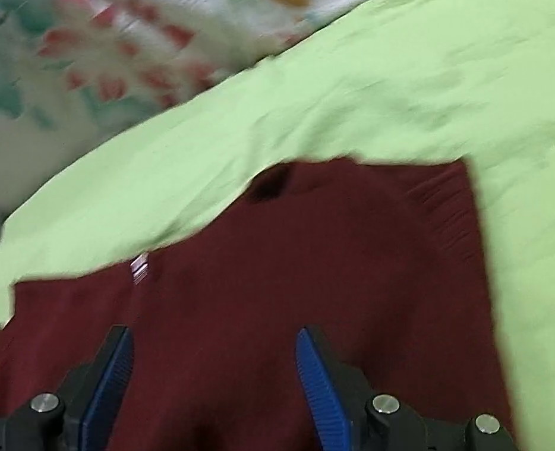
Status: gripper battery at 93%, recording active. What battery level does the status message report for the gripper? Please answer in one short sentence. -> The gripper battery is reported to be at 93%.
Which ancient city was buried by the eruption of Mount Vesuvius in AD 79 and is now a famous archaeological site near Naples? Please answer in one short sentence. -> The city was Pompeii.
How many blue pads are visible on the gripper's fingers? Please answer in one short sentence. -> There are two blue pads visible.
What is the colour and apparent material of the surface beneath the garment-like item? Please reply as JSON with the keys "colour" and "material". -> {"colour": "light green", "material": "fabric"}
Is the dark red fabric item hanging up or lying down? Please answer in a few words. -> Lying down
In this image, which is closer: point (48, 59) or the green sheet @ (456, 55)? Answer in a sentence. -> Of point (48, 59) and the green sheet @ (456, 55), the one in front from the camera's view is the green sheet @ (456, 55).
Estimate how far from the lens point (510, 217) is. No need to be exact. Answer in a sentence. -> Relative to the camera, point (510, 217) sits at a depth of 17 cm.
